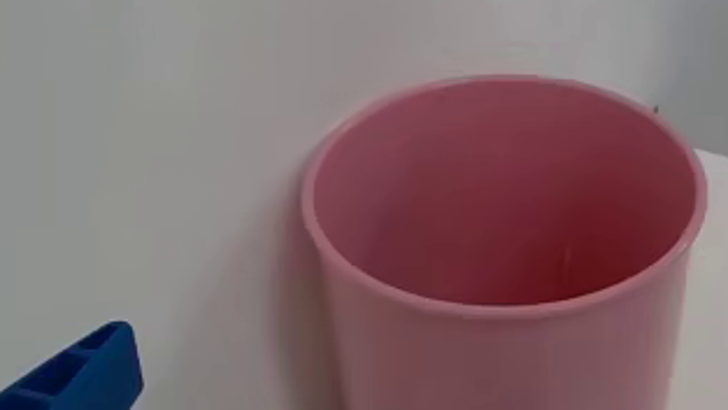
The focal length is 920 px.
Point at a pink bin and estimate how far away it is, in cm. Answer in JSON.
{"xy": [517, 278], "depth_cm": 51.7}
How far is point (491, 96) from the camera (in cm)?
45.6
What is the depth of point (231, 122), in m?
0.35
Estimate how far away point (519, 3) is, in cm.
54.7
